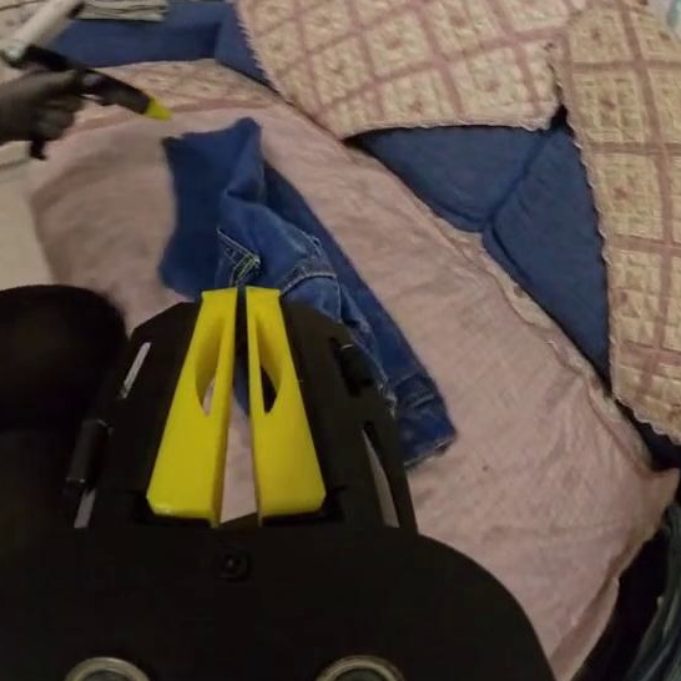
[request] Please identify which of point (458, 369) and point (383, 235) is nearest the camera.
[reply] point (458, 369)
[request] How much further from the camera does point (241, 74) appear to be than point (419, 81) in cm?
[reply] 30.9 cm
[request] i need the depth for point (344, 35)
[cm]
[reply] 67.2 cm
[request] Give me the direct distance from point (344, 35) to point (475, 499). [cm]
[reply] 98.9 cm
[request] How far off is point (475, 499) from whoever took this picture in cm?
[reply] 40.1 cm
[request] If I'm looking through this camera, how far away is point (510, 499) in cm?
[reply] 41.6 cm
